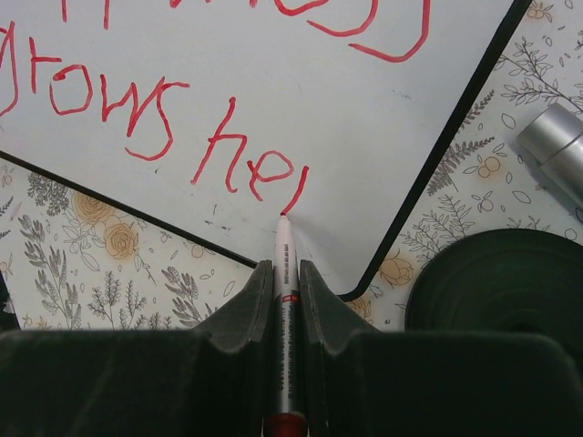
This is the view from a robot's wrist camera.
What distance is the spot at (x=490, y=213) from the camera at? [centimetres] Somewhere near 20.7 cm.
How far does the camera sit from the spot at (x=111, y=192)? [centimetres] About 22.8 cm.
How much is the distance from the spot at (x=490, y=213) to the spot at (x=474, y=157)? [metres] Estimated: 0.034 m.
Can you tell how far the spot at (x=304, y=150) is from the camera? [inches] Somewhere near 7.0 in.
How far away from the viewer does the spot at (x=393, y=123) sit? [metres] About 0.160 m.
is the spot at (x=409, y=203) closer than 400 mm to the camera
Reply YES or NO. YES
